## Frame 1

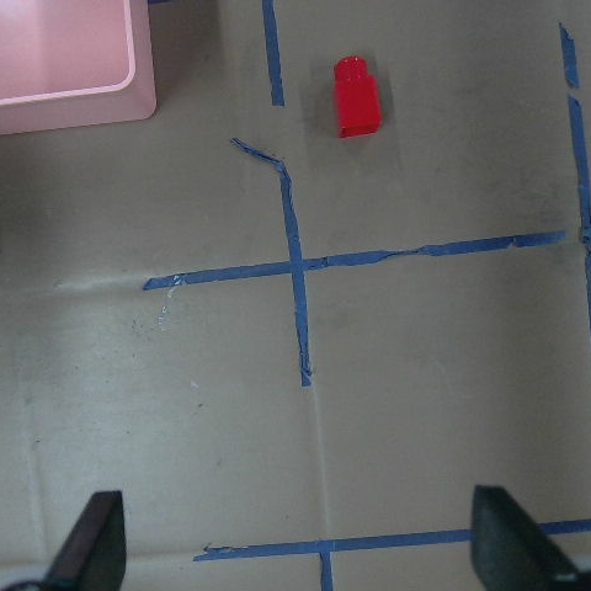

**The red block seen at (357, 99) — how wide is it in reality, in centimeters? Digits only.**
3.5

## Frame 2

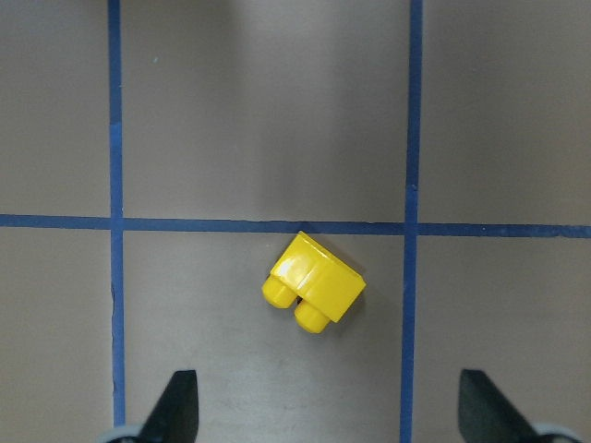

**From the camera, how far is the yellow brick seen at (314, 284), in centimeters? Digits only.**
31.9

